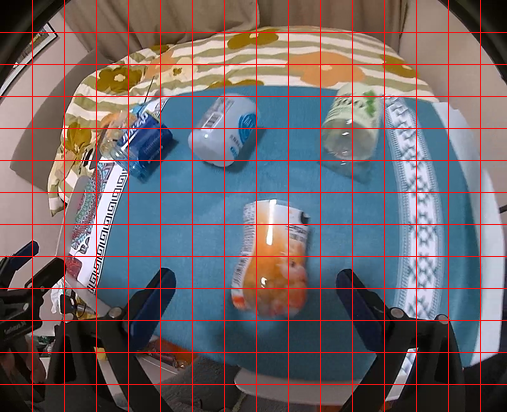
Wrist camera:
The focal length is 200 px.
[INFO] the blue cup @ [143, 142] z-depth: 21.3 cm
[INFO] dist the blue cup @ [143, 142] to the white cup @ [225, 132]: 12.4 cm
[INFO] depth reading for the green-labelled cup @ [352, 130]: 15.6 cm
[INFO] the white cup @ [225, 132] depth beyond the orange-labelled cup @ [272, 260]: 3.9 cm
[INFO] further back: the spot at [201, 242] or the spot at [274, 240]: the spot at [201, 242]
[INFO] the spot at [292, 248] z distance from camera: 14.3 cm
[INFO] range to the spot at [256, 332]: 16.1 cm
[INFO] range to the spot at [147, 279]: 19.6 cm
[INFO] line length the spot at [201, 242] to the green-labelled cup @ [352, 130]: 19.1 cm
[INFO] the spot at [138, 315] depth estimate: 6.5 cm
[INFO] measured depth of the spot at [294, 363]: 14.4 cm
